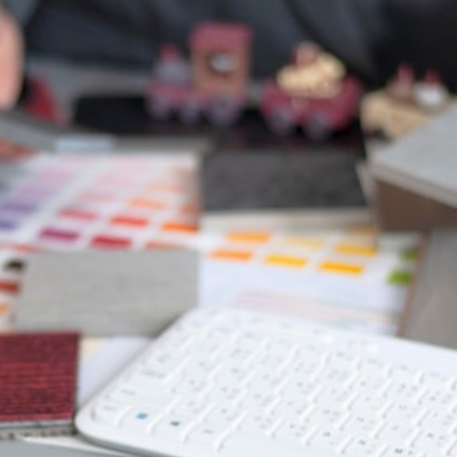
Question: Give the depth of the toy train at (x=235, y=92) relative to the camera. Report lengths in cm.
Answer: 158.4 centimetres

